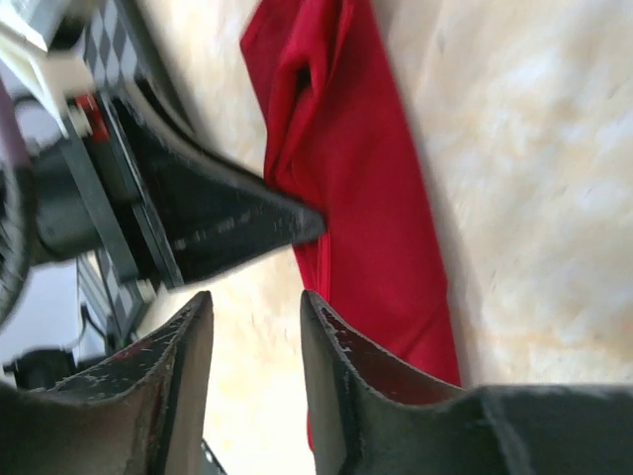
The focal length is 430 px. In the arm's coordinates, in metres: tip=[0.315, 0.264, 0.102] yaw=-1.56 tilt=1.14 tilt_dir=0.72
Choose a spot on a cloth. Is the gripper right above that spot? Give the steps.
Cloth: at (342, 162)
Going straight down, the gripper lands at: (402, 275)
Gap right in the image: about -0.032 m
Gap up in the image: about 0.051 m
Image right, in the arm's axes = (cos(yaw), sin(yaw)) = (cos(-1.56), sin(-1.56)) = (0.011, -1.000)
Image up, in the arm's axes = (-sin(yaw), cos(yaw)) = (1.000, 0.011)
Move = gap right * image right + gap up * image up = -0.032 * (0.011, -1.000) + 0.051 * (1.000, 0.011) = (0.051, 0.033) m
New position = tip + move = (0.315, 0.264) + (0.051, 0.033) = (0.366, 0.297) m
Distance to move = sqrt(0.051^2 + 0.033^2) = 0.061 m
Lined up (within 0.02 m)? 0.061 >= 0.02, so no
